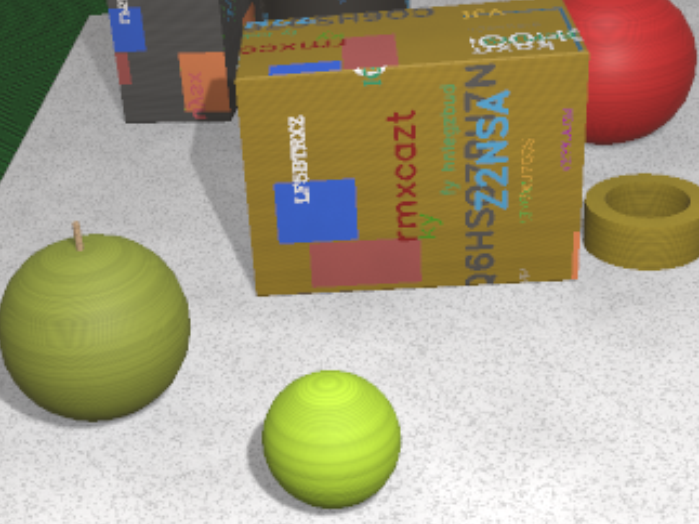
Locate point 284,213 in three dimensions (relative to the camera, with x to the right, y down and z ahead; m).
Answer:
(-0.025, -0.019, 0.495)

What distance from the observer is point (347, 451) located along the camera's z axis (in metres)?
0.374

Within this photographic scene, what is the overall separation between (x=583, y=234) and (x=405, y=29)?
11.4 centimetres

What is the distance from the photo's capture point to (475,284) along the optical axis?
512mm

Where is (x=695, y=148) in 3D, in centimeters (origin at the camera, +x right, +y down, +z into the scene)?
(15.6, -5.1, 61.1)

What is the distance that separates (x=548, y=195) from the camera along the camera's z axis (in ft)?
1.621

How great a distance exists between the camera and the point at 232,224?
1.873 feet

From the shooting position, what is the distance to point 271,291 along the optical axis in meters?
0.512

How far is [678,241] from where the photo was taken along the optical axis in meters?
0.512

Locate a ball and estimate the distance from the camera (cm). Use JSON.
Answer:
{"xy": [332, 438], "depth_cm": 37.4}

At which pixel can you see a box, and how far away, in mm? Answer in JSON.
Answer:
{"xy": [414, 148], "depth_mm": 483}

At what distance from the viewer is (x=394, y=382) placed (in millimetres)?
458

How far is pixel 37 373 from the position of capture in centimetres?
41.3
